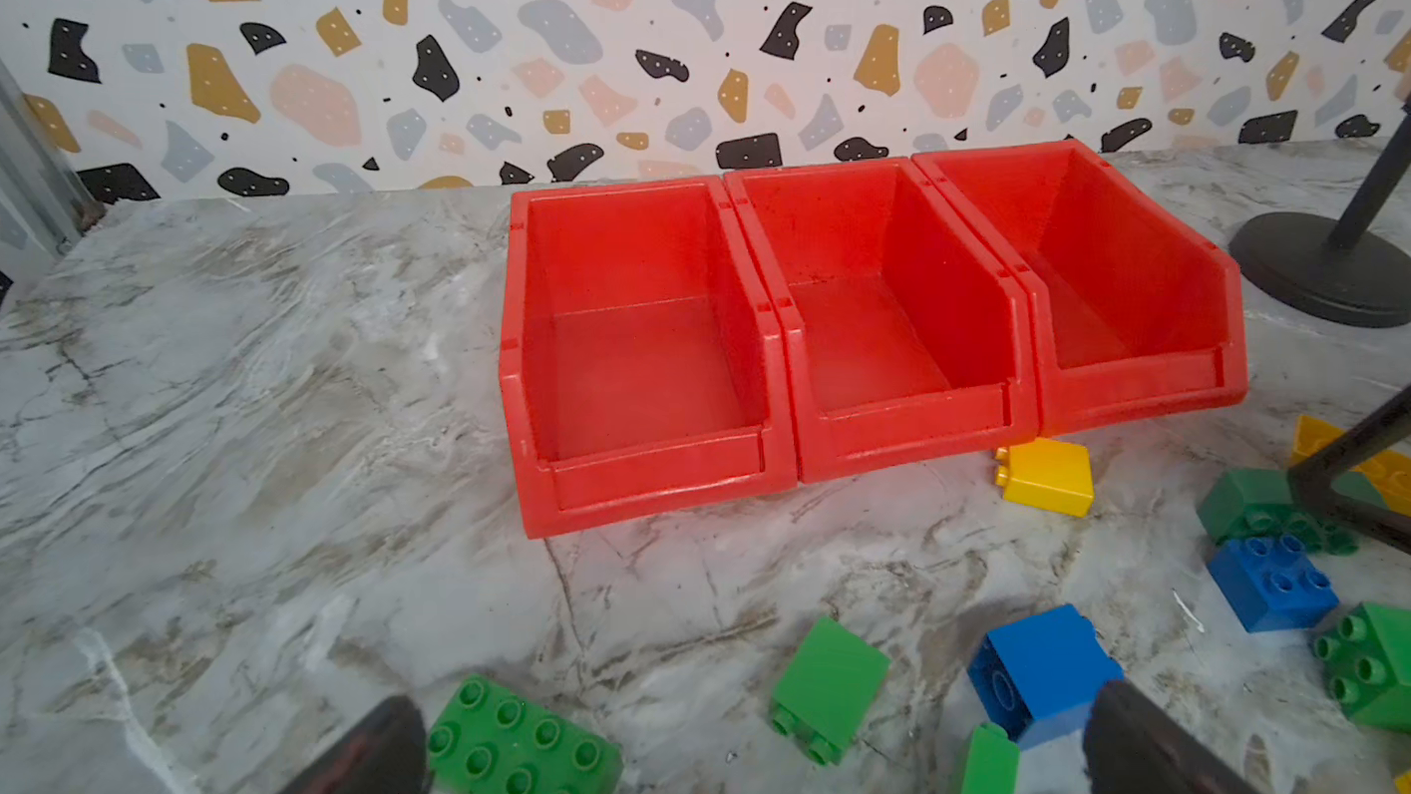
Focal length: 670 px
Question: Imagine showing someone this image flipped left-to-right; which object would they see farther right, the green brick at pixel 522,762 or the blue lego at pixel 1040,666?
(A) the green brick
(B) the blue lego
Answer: (A) the green brick

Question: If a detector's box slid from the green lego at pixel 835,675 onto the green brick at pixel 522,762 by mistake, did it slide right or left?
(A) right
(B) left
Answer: (B) left

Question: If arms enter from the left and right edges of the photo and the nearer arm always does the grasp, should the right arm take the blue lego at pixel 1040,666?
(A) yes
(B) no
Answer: (A) yes

